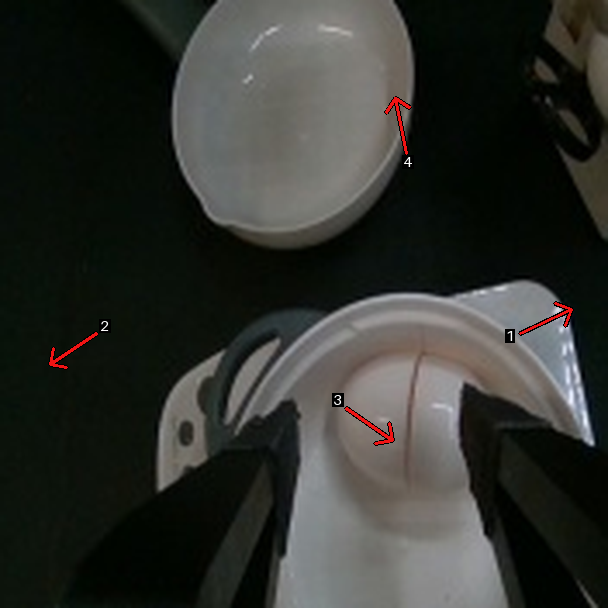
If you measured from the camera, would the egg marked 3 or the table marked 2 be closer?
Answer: The egg
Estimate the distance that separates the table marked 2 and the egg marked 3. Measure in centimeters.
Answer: Roughly 17.6 cm
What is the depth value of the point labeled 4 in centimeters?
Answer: Roughly 26.8 cm
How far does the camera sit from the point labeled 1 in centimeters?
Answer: Roughly 24.2 cm
